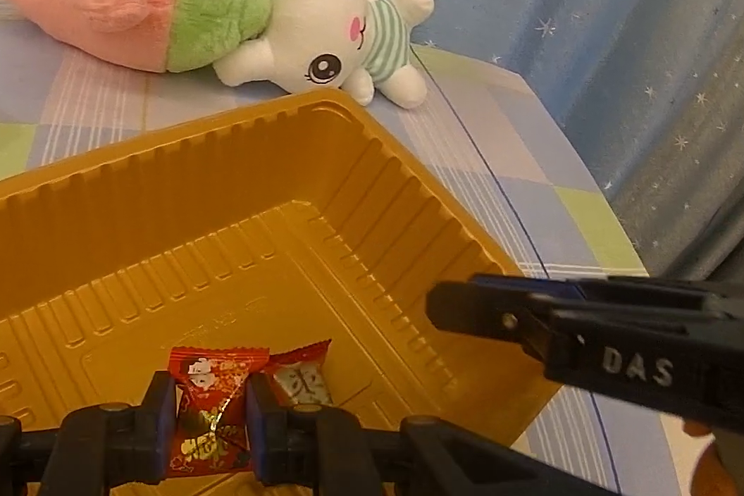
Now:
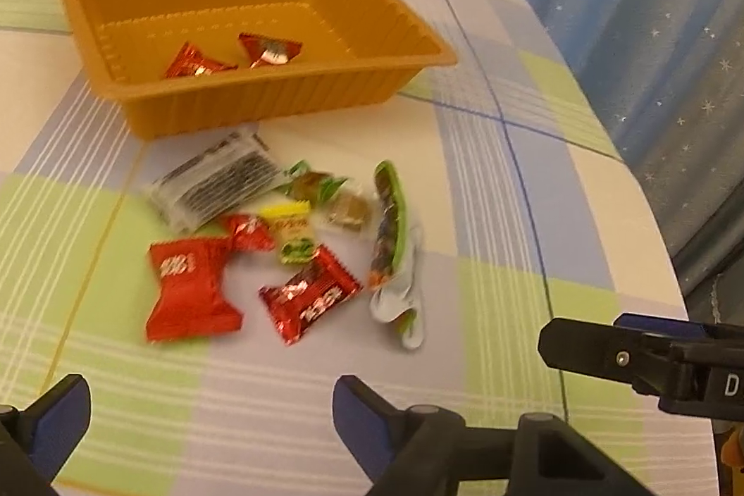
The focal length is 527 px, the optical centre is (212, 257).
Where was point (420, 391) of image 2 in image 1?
out of view
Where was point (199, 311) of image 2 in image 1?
out of view
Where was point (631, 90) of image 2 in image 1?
[620, 154]
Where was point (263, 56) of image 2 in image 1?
hidden
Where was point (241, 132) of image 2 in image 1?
out of view
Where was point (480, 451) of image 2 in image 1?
on the gripper
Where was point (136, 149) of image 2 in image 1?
out of view
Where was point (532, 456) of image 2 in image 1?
on the gripper
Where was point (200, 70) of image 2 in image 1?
hidden
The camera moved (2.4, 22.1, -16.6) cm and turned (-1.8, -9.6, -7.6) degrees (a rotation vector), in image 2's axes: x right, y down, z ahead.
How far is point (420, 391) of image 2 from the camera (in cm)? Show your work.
In image 1: out of view, so can't triangulate
Estimated depth: about 26.0 cm
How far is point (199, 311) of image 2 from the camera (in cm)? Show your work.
In image 1: out of view, so can't triangulate
Estimated depth: about 25.6 cm
